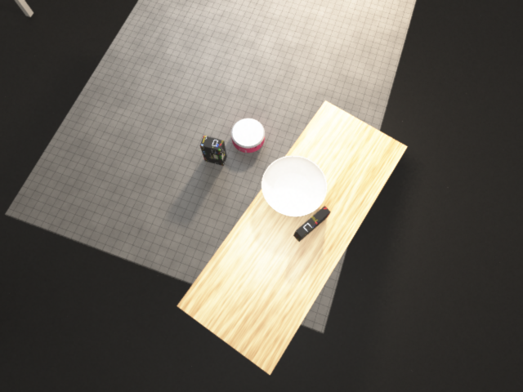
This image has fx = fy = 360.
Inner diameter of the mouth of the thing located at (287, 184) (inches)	6.0
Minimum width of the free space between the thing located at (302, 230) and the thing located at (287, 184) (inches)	0.3
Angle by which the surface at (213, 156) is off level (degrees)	90
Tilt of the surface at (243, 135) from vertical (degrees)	90
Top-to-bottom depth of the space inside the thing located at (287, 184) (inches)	1.6
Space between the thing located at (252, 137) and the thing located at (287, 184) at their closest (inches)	2.6
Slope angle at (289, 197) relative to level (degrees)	0
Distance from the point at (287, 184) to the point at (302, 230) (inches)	5.5
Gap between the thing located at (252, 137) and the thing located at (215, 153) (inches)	1.3
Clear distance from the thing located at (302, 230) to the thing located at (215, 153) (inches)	9.8
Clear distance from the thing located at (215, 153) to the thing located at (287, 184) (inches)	4.3
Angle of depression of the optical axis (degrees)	70
